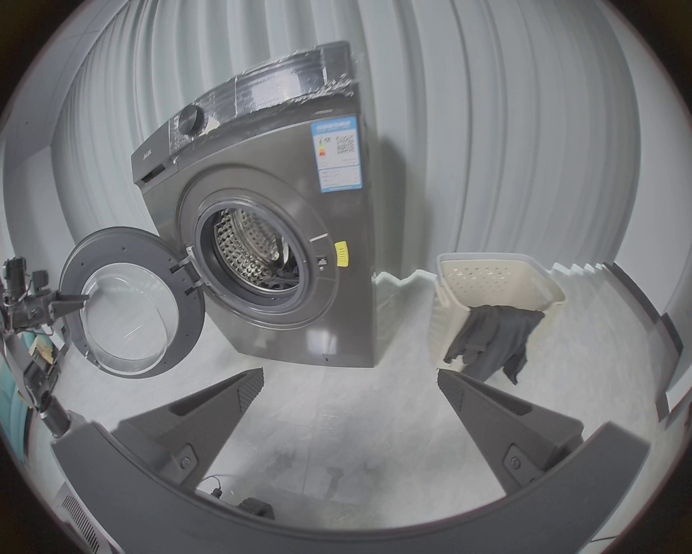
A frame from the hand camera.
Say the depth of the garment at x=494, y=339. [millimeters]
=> 361 millimeters
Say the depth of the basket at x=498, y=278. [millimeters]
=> 574 millimeters
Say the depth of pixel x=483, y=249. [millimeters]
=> 869 millimeters
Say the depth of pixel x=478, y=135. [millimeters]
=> 588 millimeters
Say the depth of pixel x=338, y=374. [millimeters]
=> 646 millimeters
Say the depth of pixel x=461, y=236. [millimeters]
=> 888 millimeters
